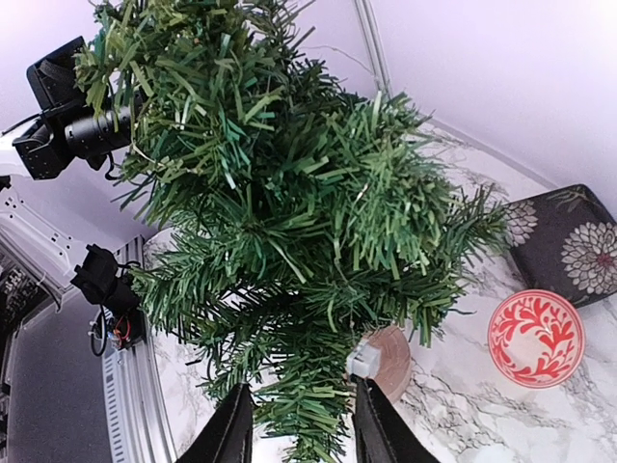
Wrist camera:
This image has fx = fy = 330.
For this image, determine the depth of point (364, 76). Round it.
Around 0.80 m.
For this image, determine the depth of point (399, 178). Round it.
Around 0.13 m.
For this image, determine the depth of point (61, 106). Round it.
Around 0.25 m.
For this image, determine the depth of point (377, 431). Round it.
Around 0.07 m.
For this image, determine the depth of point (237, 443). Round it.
Around 0.07 m.
